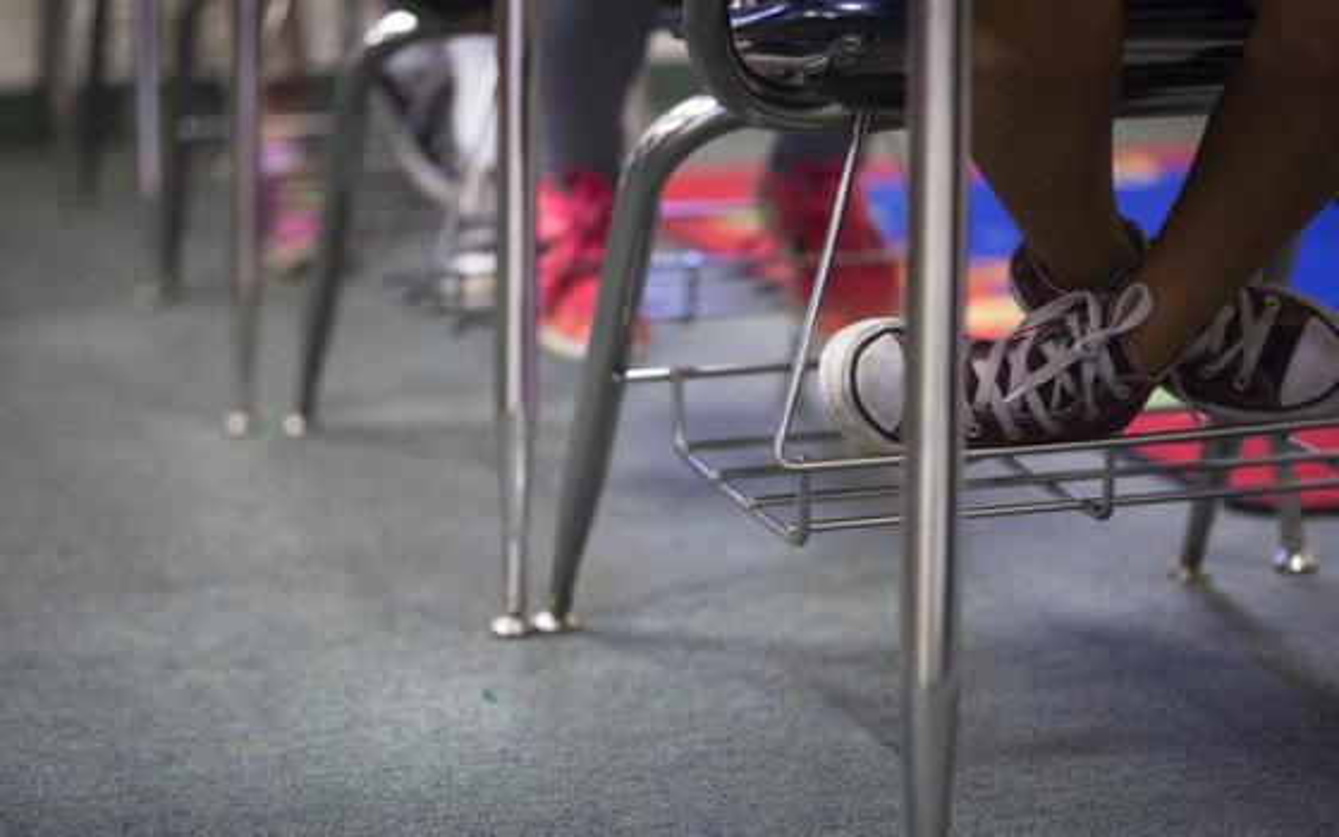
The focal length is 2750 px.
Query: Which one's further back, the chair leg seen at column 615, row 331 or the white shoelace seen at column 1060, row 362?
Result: the chair leg
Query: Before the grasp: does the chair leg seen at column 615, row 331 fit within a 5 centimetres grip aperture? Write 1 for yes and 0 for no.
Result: 1
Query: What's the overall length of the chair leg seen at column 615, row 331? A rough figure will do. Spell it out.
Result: thirty-seven centimetres
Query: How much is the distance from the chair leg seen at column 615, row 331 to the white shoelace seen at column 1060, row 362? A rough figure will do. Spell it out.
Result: forty-one centimetres
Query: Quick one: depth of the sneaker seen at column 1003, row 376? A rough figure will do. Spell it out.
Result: one hundred sixty-one centimetres
